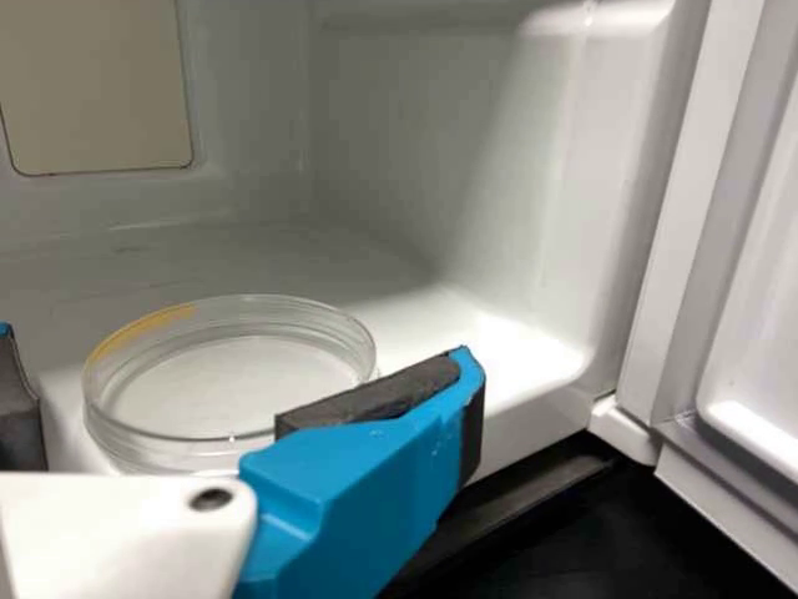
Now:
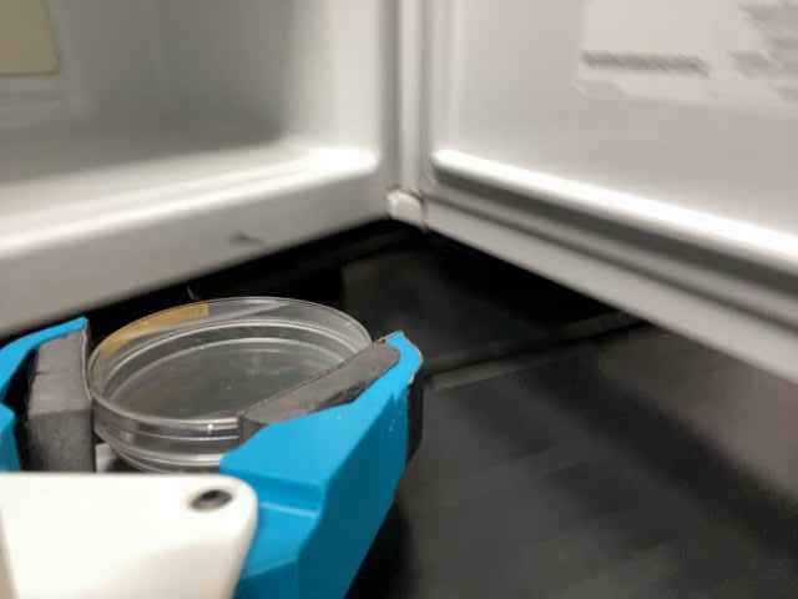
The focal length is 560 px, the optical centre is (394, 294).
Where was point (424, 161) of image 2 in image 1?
[672, 390]
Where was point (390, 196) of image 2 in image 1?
[596, 409]
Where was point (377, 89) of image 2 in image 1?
[607, 271]
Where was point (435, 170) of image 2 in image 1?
[698, 421]
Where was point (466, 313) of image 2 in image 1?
out of view
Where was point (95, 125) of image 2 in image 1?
[223, 230]
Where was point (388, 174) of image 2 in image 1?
[599, 379]
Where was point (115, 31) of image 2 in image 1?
[260, 121]
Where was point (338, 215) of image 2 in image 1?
[522, 441]
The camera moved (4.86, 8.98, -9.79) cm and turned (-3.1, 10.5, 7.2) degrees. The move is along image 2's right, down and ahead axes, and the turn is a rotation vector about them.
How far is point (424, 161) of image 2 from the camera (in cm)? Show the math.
In image 1: (672, 390)
Lens distortion: small
With the camera's turn undone = (672, 390) rotated by (3.1, -10.5, -7.2) degrees = (560, 327)
Shift in y = 327 - 161 = 166 px
Pixels from centre = 327 - 294 = 33 px
Depth = (focal length * move down - pixels from centre * move ahead) / shift = (560 * 8.98 - 33 * (-9.79)) / 166 = (5028.8 - (-323.07)) / 166 = 5351.87 / 166 = 32.2 cm
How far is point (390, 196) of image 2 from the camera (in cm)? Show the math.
In image 1: (596, 409)
Lens distortion: small
With the camera's turn undone = (596, 409) rotated by (3.1, -10.5, -7.2) degrees = (495, 355)
Shift in y = 355 - 196 = 159 px
Pixels from centre = 355 - 294 = 61 px
Depth = (focal length * move down - pixels from centre * move ahead) / shift = (560 * 8.98 - 61 * (-9.79)) / 159 = (5028.8 - (-597.19)) / 159 = 5625.99 / 159 = 35.4 cm
